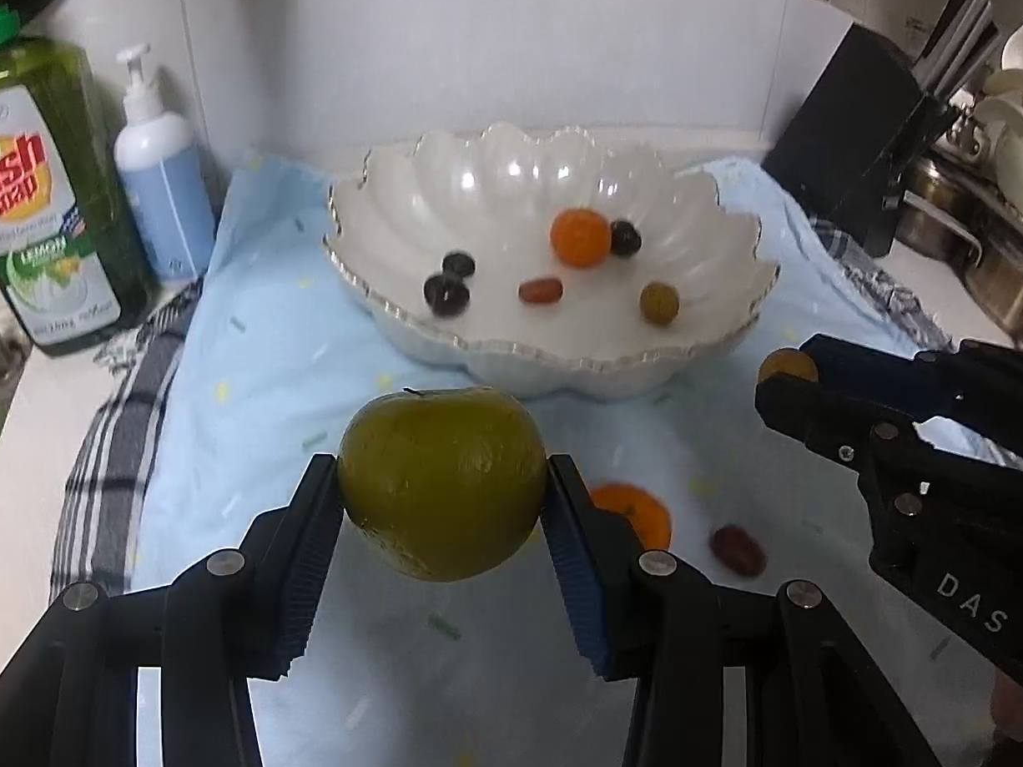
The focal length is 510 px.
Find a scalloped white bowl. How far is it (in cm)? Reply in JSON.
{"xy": [714, 219], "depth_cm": 32.8}
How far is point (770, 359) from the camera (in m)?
0.147
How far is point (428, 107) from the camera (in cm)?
39.6
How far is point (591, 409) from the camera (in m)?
0.270
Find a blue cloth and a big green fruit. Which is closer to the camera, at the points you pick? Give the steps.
Blue cloth: at (247, 403), depth ≈ 27.3 cm
Big green fruit: at (443, 495), depth ≈ 9.5 cm
Comparison: 9.5 < 27.3
Closer to the camera: big green fruit
